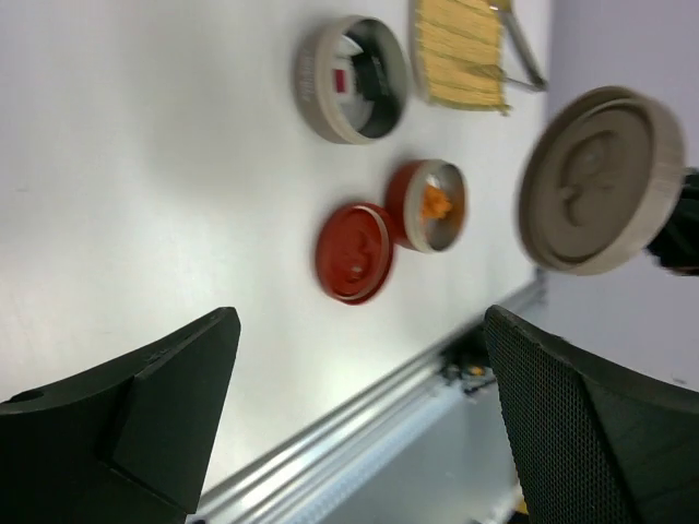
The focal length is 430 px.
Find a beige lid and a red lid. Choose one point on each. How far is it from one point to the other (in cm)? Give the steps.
Beige lid: at (605, 169), depth: about 25.5 cm
Red lid: at (355, 240), depth: about 48.8 cm
Offset in the image plane: about 15.4 cm
Depth offset = 48.8 - 25.5 = 23.3 cm
Distance = sqrt(offset in the image plane^2 + depth offset^2) = sqrt(15.4^2 + 23.3^2) = 27.9 cm
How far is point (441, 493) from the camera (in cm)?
77.0
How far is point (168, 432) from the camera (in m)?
0.097
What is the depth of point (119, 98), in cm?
29.9
